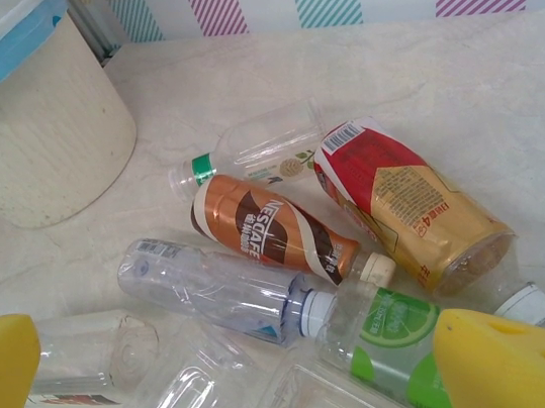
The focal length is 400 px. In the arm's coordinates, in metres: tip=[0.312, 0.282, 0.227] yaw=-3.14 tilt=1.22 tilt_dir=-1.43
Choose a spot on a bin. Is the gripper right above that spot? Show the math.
Bin: pixel (20, 141)
Going straight down, the gripper lands: below the picture
Gap right in the picture ~ -0.256 m
Gap up in the picture ~ 0.259 m
Picture right, in the arm's axes = (cos(yaw), sin(yaw)) = (cos(-3.14), sin(-3.14)) = (-1.000, -0.002)
Picture up, in the arm's axes = (-sin(yaw), cos(yaw)) = (0.002, -1.000)
Move = gap right * picture right + gap up * picture up = -0.256 * (-1.000, -0.002) + 0.259 * (0.002, -1.000) = (0.257, -0.258) m
New position = tip + move = (0.312, 0.282) + (0.257, -0.258) = (0.569, 0.024) m
Distance to move = sqrt(0.257**2 + (-0.258)**2) = 0.364 m
Lined up (within 0.02 m)? 0.364 >= 0.02, so no
